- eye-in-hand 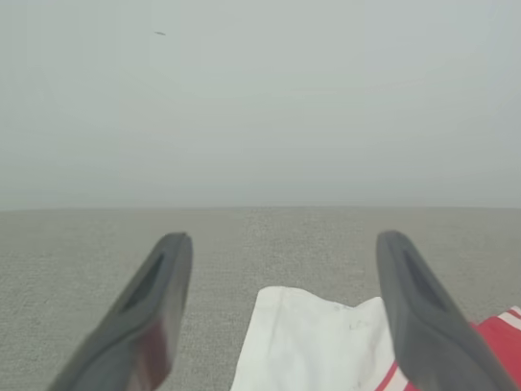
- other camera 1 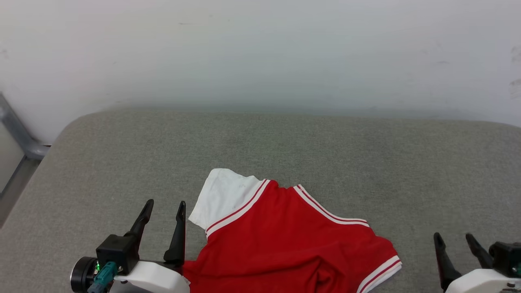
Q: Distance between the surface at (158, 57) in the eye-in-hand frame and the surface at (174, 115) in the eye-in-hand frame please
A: 0.08 m
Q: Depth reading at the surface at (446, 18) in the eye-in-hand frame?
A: 0.60 m
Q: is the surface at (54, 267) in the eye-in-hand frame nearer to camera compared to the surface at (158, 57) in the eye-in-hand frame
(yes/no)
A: yes
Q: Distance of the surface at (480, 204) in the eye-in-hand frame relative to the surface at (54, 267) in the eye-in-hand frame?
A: 0.60 m
